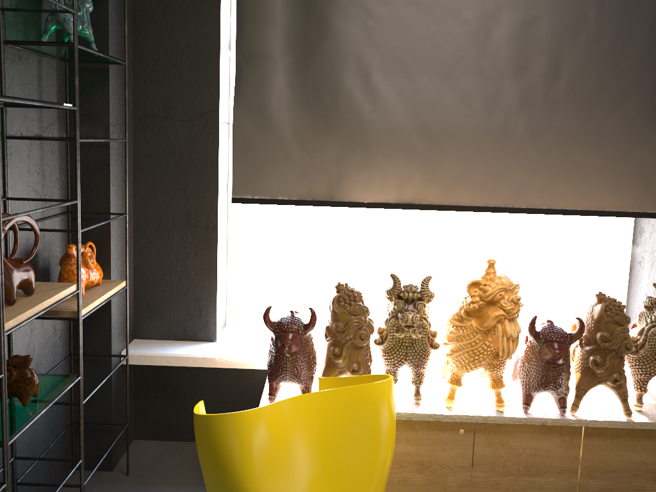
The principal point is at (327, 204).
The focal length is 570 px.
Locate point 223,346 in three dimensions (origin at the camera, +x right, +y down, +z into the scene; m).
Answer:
(-0.54, 0.73, 2.93)

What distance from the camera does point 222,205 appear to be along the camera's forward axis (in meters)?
3.02

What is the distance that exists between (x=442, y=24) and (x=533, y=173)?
34.4 inches

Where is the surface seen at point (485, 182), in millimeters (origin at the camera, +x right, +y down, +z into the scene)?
(803, -112, 2882)

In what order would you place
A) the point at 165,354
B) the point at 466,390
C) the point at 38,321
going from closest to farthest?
the point at 38,321 < the point at 466,390 < the point at 165,354

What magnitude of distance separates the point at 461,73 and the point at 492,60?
0.55 feet

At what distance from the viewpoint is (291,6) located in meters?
2.81

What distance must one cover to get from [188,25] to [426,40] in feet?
3.87

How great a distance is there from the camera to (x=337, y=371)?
7.69 ft

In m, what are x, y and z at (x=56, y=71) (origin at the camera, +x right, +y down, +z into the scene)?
(-1.16, -0.57, 2.43)

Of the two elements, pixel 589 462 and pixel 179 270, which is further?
pixel 179 270

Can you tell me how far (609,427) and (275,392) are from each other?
54.8 inches

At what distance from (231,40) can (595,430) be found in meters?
2.57

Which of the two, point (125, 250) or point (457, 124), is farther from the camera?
point (457, 124)

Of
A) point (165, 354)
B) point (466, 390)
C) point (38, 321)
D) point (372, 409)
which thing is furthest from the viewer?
point (165, 354)

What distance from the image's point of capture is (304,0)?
278cm

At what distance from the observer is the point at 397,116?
9.28ft

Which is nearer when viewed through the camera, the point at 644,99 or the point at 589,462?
the point at 589,462

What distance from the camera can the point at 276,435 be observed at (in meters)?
1.61

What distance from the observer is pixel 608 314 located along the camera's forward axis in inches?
89.2

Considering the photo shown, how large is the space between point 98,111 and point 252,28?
2.75 feet

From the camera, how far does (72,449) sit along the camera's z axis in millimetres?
2711

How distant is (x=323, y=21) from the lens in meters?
2.78
